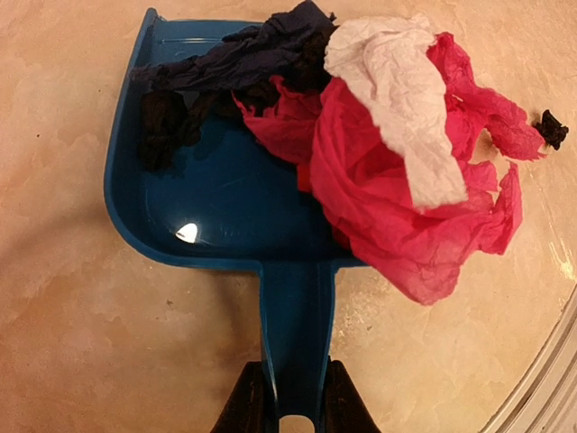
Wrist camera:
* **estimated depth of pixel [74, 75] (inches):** 4.3
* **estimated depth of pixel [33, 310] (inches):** 3.7
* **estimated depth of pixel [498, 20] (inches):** 6.8
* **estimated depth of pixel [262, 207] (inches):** 4.4
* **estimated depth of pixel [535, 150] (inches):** 4.6
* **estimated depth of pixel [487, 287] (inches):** 5.2
